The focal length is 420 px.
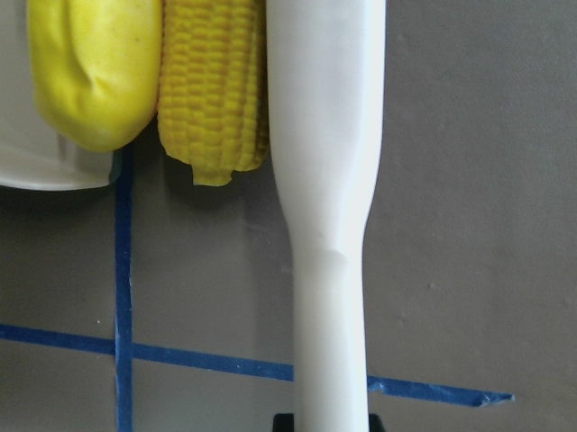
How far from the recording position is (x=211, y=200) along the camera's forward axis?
8.74 inches

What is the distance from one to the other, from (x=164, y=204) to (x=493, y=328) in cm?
18.5

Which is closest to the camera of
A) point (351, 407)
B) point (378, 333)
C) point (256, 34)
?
point (351, 407)

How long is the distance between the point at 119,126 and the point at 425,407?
0.688ft

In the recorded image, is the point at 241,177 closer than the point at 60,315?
Yes

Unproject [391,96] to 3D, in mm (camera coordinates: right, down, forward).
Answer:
(49, -57, 200)

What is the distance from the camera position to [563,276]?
0.676 ft

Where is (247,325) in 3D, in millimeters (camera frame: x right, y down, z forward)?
(-23, 62, 232)

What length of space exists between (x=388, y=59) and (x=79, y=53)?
133 millimetres

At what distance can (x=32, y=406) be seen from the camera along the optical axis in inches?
10.29

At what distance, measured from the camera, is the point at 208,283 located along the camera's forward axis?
0.758ft

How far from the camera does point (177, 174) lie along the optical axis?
222mm

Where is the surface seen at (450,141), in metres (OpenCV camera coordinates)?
(0.077, -0.035, 0.201)

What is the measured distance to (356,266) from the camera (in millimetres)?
124

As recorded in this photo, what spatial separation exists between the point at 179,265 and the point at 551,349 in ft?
0.658

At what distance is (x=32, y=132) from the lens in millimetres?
220

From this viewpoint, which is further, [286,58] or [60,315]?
[60,315]

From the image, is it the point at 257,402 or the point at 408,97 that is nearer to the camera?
the point at 408,97

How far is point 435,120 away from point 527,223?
6.8cm

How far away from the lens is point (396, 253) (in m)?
0.214

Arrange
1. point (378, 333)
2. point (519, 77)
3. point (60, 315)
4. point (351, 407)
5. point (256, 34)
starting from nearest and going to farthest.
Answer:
1. point (351, 407)
2. point (256, 34)
3. point (519, 77)
4. point (378, 333)
5. point (60, 315)

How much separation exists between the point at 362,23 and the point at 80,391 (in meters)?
0.258

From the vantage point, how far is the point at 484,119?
0.647 feet
